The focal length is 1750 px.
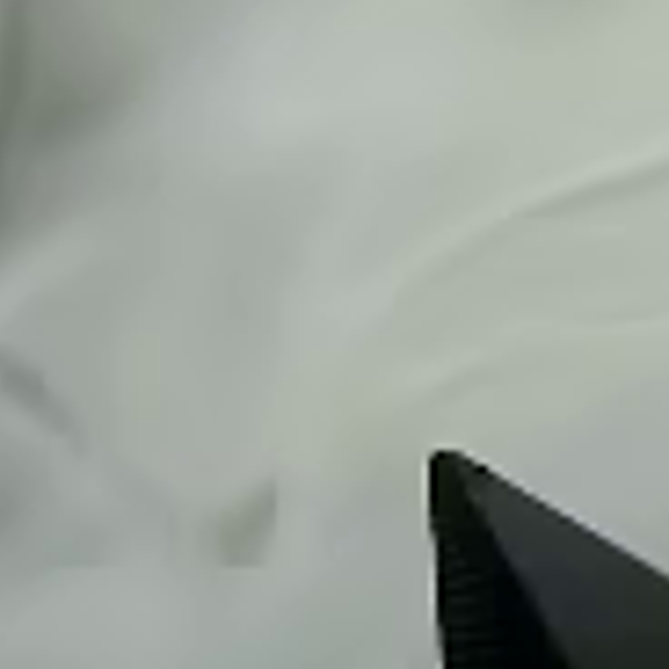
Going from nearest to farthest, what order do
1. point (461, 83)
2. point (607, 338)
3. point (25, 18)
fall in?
point (25, 18), point (461, 83), point (607, 338)

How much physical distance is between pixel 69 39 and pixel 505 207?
0.077m

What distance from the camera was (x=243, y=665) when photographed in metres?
0.278

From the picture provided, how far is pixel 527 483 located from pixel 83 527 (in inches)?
3.16

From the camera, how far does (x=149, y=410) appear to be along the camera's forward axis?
0.231m

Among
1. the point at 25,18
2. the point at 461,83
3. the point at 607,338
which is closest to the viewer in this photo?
the point at 25,18

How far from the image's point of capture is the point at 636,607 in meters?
0.095

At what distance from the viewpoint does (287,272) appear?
9.00 inches

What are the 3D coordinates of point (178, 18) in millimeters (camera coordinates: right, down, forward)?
(-17, -35, 194)

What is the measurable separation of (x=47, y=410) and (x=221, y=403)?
0.027m

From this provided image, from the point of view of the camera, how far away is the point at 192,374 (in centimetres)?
23.1

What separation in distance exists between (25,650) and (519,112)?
0.336 feet

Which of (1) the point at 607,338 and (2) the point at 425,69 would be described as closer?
(2) the point at 425,69

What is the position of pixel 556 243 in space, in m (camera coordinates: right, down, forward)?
(0.032, -0.013, 0.254)

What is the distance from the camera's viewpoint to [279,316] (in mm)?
233

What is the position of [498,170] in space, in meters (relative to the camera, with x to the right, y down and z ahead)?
(0.022, -0.022, 0.237)

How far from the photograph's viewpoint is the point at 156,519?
0.246 m

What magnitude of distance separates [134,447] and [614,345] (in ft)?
0.271

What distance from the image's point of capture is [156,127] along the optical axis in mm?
202

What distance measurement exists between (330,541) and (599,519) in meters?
0.058

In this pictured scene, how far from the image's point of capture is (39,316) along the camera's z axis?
21.1 centimetres

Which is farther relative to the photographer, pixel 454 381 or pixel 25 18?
pixel 454 381
